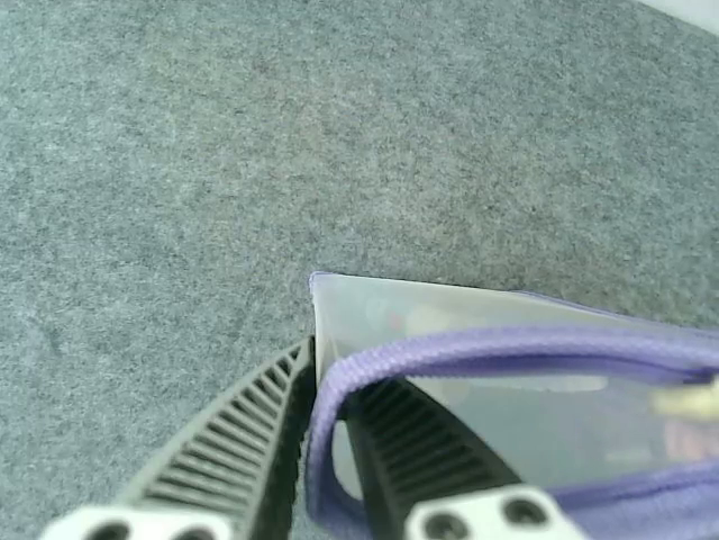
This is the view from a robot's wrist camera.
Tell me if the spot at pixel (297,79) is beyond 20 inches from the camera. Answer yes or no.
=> No
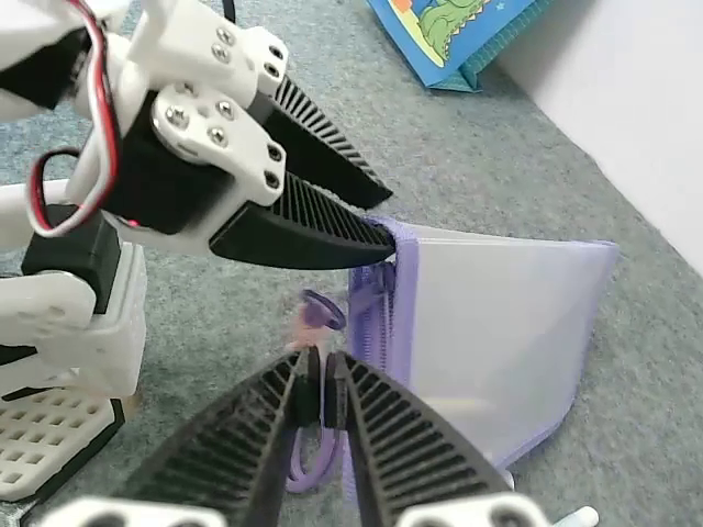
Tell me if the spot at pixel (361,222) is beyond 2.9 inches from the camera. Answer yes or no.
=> Yes
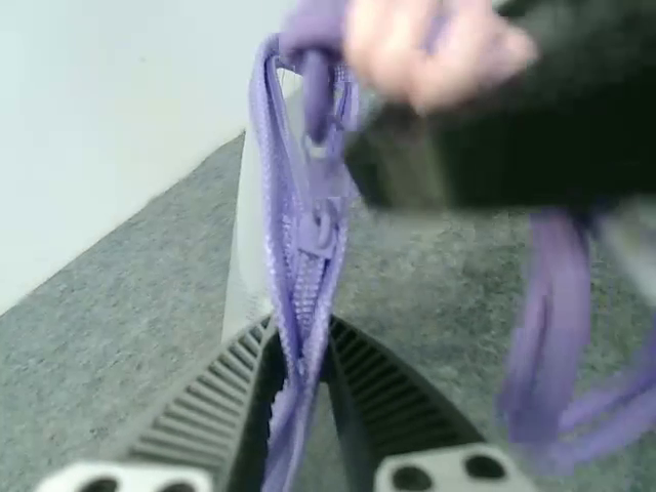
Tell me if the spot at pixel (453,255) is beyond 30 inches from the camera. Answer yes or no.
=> No
